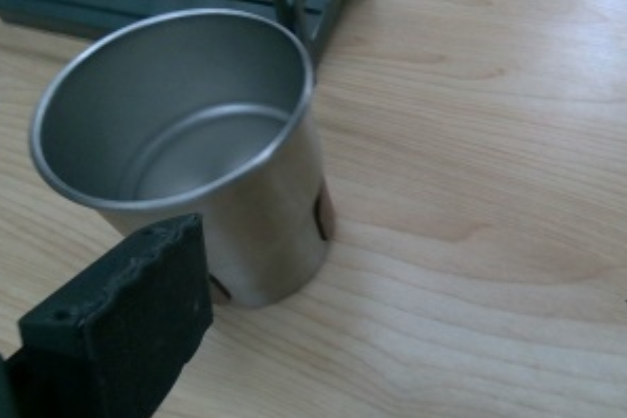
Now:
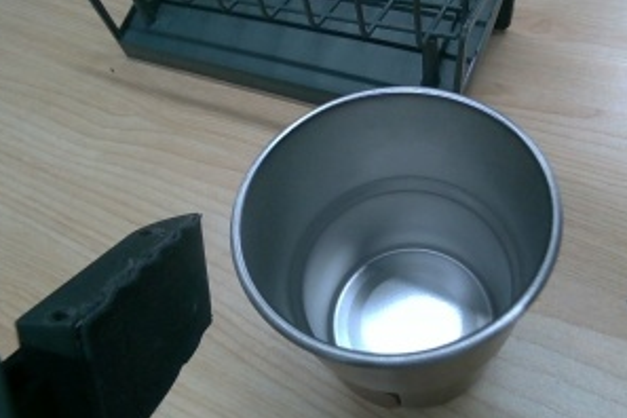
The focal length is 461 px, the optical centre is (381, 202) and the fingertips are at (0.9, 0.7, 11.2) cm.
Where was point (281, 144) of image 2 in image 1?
[91, 60]
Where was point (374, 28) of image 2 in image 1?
out of view
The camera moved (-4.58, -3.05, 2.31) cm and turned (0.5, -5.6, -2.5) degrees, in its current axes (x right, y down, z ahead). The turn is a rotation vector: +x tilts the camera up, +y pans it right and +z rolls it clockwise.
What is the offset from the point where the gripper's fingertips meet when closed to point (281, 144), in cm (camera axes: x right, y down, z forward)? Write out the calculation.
Match in image 1: (91, 60)
Lens distortion: small
Corrected for the turn = (91, 60) rotated by (-0.5, 5.6, 2.5) degrees = (157, 61)
Disparity in x = 157 - 281 = -124 px
Pixels from centre = 157 - 381 = -224 px
Depth = (focal length * move right - pixels from centre * move ahead) / disparity = (461 * (-4.58) - (-224) * 2.31) / (-124) = (-2111.38 - (-517.44)) / (-124) = -1593.94 / (-124) = 12.9 cm
Right of the camera = (x - centre x) * depth / focal length = (281 - 381) * 12.9 / 461 = -2.8 cm
Down from the camera = (y - centre y) * depth / focal length = (144 - 202) * 12.9 / 461 = -1.6 cm
Offset = (right, down, depth) - fingertips = (-2.8, -1.6, 12.9) - (0.9, 0.7, 11.2) = (-3.7, -2.3, 1.7) cm
Is that point where the fingertips would close? no
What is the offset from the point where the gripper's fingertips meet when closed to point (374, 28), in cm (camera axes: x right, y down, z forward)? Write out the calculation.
Match in image 1: out of view, so can't triangulate
Estimated depth ~ 23.5 cm
Right of the camera = (x - centre x) * depth / focal length = (374 - 381) * 23.5 / 461 = -0.4 cm
Down from the camera = (y - centre y) * depth / focal length = (28 - 202) * 23.5 / 461 = -8.9 cm
Offset = (right, down, depth) - fingertips = (-0.4, -8.9, 23.5) - (0.9, 0.7, 11.2) = (-1.3, -9.6, 12.3) cm
Is that point where the fingertips would close? no
